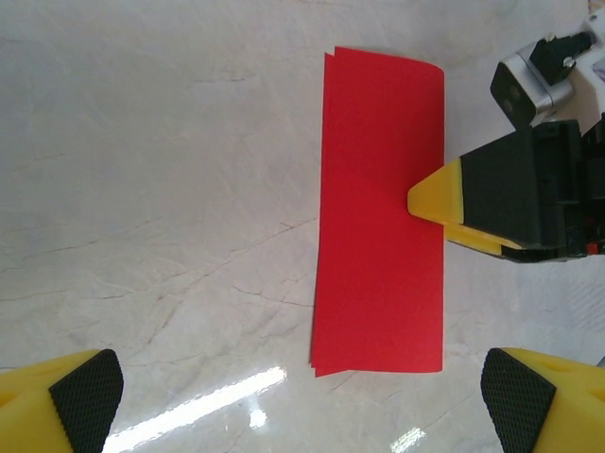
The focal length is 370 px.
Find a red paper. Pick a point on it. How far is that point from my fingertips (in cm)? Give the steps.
Where the fingertips would meet: at (300, 368), depth ≈ 9.3 cm
Red paper: at (379, 296), depth ≈ 22.6 cm
Forward = object depth − fingertip depth = 22.6 − 9.3 = 13.3 cm
Right of the fingertips ≈ 4.9 cm
Down from the fingertips ≈ 0.7 cm
Distance = √(forward² + right² + down²) = √(13.3² + 4.9² + 0.7²) = 14.2 cm
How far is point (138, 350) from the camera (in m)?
0.15
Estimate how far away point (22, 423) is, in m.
0.06
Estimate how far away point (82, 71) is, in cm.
14.3
